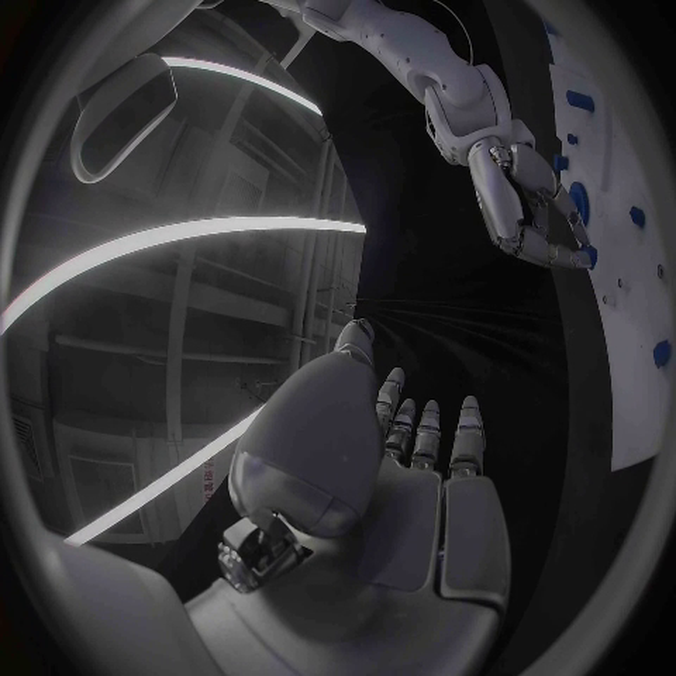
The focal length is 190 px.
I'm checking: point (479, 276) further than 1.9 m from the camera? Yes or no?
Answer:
No
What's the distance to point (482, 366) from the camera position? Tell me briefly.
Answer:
Depth: 0.75 m.
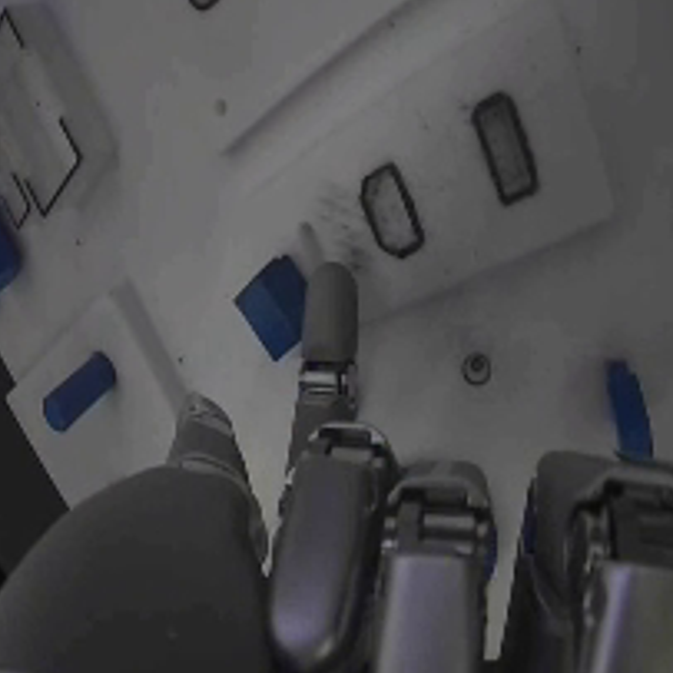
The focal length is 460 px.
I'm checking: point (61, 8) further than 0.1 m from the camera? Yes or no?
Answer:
Yes
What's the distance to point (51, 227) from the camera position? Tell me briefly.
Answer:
Depth: 0.19 m.
